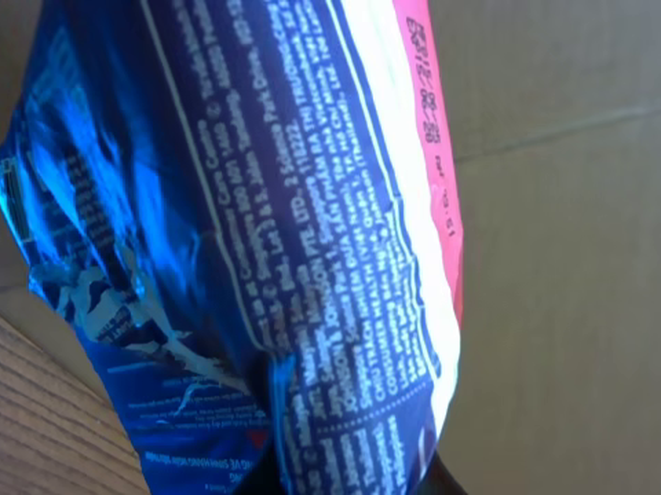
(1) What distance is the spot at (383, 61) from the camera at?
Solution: Depth: 7.0 cm.
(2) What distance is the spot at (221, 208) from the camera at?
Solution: Depth: 6.6 cm.
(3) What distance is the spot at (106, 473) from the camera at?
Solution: Depth: 31.2 cm.
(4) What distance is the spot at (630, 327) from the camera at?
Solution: Depth: 32.4 cm.
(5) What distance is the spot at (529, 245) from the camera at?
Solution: Depth: 27.5 cm.
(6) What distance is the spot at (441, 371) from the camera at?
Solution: Depth: 7.4 cm.
